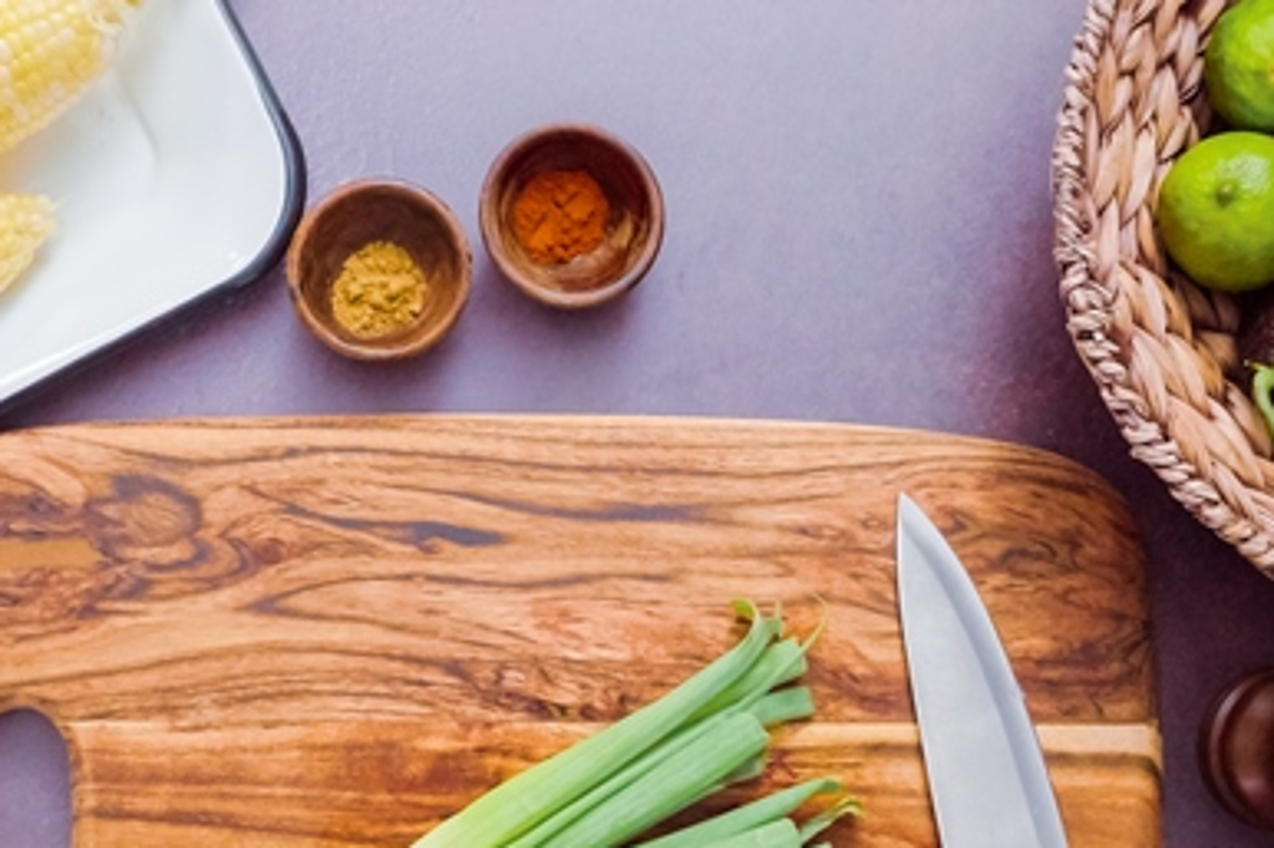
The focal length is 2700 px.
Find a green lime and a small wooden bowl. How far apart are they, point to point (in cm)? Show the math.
Green lime: at (1236, 209), depth ≈ 83.5 cm
Small wooden bowl: at (622, 216), depth ≈ 92.8 cm
Difference in the image plane ≈ 19.2 cm
Depth difference = 92.8 − 83.5 = 9.3 cm
Straight-line distance = √(difference in the image plane² + depth difference²) = √(19.2² + 9.3²) = 21.3 cm
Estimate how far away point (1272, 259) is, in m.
0.849
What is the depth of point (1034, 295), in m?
0.956
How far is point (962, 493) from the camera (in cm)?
91.3
